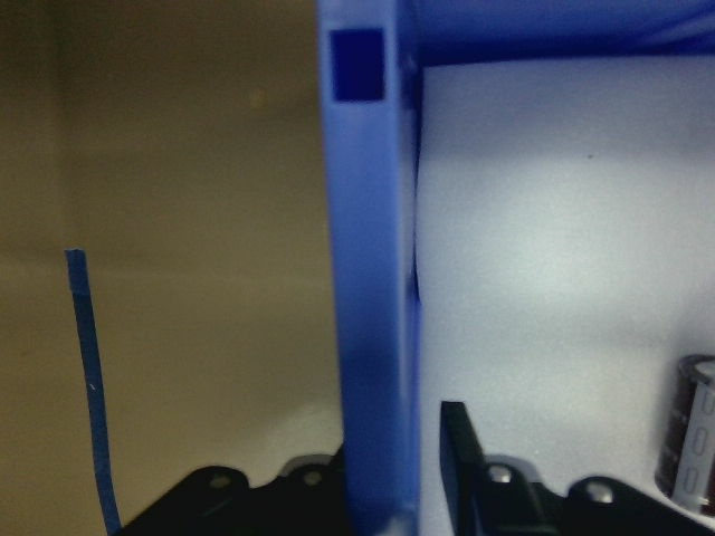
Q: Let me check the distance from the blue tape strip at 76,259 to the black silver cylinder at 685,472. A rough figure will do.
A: approximately 28cm
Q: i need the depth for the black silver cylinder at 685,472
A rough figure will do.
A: approximately 21cm
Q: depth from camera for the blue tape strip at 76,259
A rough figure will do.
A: approximately 25cm
